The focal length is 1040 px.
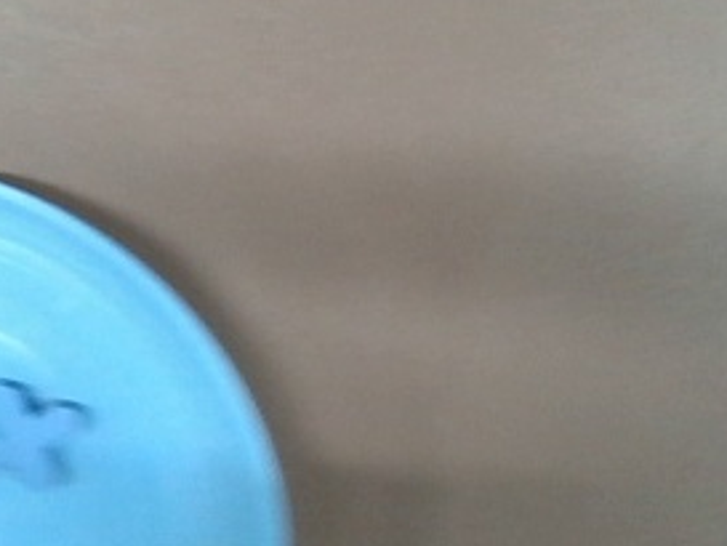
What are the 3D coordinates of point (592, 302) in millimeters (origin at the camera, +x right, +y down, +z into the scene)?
(57, 8, 275)

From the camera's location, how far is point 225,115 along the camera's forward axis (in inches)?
10.08

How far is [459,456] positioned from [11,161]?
0.139 meters

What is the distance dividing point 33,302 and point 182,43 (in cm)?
7.4

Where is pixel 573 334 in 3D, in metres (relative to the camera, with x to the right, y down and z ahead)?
(0.053, 0.016, 0.276)

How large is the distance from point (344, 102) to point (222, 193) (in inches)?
1.48

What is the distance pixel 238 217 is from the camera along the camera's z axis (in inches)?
10.25

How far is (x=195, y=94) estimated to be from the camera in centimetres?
25.4

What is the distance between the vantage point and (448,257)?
0.269m

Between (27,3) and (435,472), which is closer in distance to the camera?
(27,3)

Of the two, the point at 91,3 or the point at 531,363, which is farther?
the point at 531,363

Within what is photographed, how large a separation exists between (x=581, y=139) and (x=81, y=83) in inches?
4.92

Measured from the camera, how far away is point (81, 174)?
25.4 centimetres

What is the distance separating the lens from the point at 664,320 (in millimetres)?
278

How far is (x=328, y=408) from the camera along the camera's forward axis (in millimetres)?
272

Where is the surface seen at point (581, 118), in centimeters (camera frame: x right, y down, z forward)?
(5.3, -3.8, 26.7)

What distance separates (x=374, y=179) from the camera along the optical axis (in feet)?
0.863

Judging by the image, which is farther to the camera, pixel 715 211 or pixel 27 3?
pixel 715 211

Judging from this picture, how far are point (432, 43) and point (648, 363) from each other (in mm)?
99

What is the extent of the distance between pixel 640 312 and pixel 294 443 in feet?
0.311

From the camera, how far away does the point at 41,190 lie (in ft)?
0.831
